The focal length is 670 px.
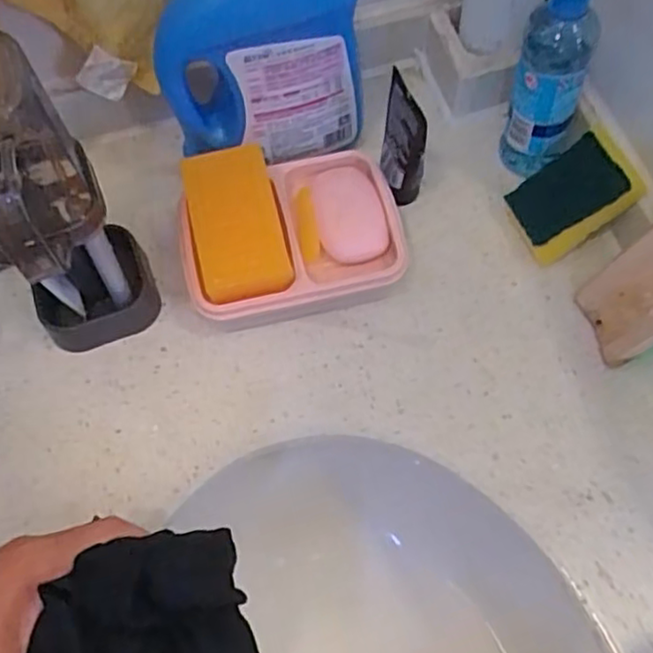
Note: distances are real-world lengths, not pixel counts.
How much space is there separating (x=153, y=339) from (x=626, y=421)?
0.335 m

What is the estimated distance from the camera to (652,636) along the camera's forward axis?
1.299 ft

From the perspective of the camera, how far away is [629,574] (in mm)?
414

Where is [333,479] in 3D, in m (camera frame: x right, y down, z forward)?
(0.005, 0.112, 0.494)

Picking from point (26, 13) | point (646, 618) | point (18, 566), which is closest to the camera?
point (18, 566)

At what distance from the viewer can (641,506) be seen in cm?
43.1

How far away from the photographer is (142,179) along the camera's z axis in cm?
55.4

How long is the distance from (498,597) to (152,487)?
289 mm

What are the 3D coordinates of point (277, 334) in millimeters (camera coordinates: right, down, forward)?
(-36, 5, 489)

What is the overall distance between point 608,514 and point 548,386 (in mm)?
91

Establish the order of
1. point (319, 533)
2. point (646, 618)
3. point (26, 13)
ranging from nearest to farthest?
point (646, 618), point (26, 13), point (319, 533)

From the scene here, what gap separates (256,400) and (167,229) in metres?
0.168

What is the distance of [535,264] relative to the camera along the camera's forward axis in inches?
19.89

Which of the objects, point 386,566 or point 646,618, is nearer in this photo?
point 646,618

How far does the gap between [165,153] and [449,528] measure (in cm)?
38.0

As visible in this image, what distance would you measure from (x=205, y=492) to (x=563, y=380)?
0.260 m

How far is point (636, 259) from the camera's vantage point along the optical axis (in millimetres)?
437

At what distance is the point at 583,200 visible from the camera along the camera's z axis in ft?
1.566

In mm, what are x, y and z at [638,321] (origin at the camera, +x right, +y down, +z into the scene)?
(205, -3, 443)

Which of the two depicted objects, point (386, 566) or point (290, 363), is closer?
point (290, 363)

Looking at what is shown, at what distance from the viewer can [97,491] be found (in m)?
0.447

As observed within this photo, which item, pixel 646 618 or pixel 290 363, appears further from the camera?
pixel 290 363

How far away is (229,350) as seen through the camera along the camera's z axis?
0.487 metres
